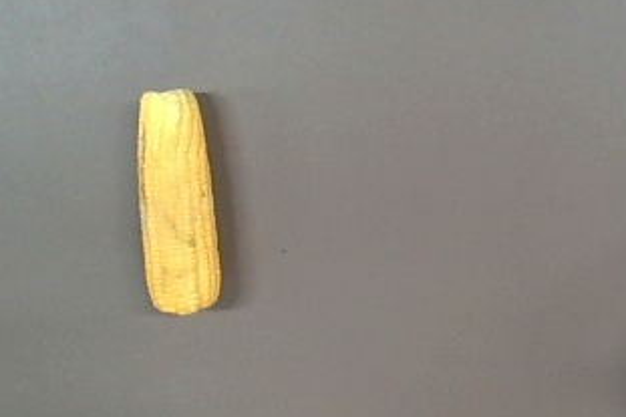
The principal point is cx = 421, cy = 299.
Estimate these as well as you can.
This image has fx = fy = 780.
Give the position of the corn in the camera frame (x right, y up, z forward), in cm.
[-16.7, 6.5, 53.5]
